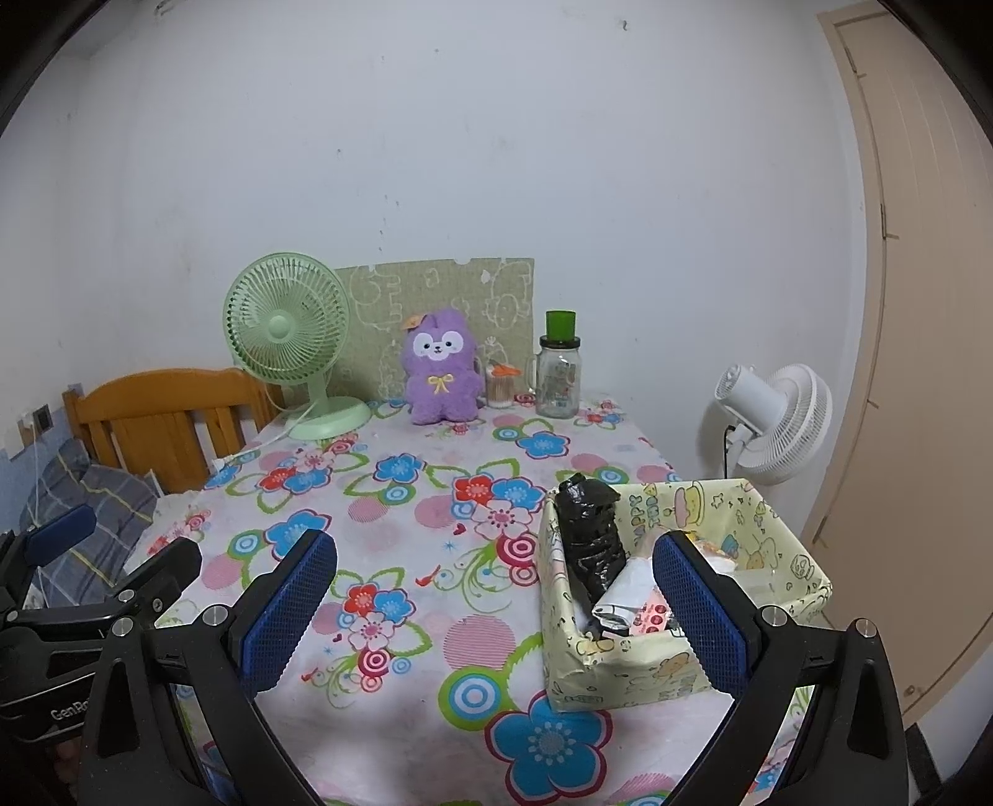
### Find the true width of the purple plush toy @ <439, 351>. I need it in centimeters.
about 12.1 centimeters

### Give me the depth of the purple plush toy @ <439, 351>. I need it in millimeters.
about 663 millimeters

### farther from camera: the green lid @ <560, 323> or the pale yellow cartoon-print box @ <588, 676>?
the green lid

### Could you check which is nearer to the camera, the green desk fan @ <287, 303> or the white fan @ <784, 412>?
the green desk fan

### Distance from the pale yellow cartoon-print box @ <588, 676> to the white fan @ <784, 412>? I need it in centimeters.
about 74.7 centimeters

